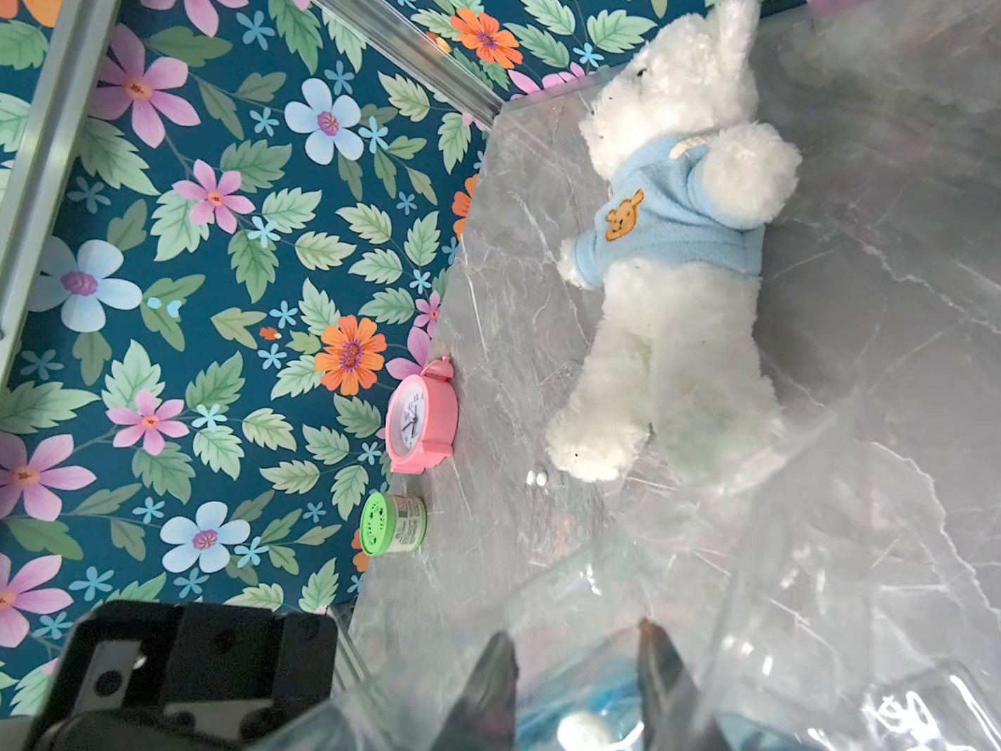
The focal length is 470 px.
(1) In a list sorted by decreasing x-coordinate, would an object exactly at the image centre come before or after the white teddy bear?
Solution: after
(2) A lid slides in horizontally and hides the white teddy bear only after hiding the green-lidded jar. From which side of the image does it enter: right or left?
Solution: left
(3) Is the sign of range_to(the white teddy bear) minus range_to(the pink alarm clock) positive or negative?
Solution: negative
(4) By the rule that equal-sized things look smaller with distance, which of two equal-sized objects at these positions would seem smallest, the green-lidded jar or the white teddy bear?
Solution: the green-lidded jar
(5) Scanning this photo from top to bottom, which do you reach first, the green-lidded jar or the white teddy bear?
Solution: the white teddy bear
